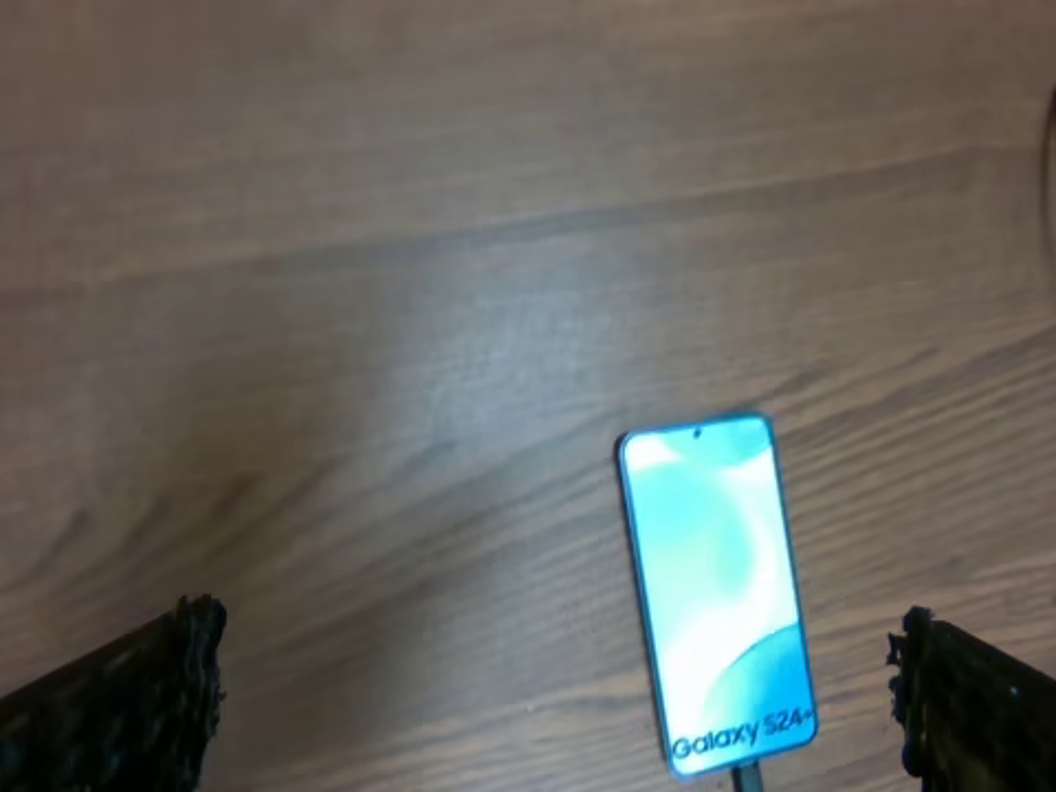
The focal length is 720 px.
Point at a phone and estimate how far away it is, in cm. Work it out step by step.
Pixel: (702, 482)
Edges: (640, 606), (795, 582)
Apparent span = √((795 - 640)² + (606 - 582)²) = 157 px
True span ≈ 7.4 cm
Depth = focal length × true span / apparent span = 720 × 7.4 / 157 = 33.9 cm
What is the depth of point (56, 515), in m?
0.272
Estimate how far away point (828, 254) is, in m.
0.349
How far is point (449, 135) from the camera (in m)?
0.311
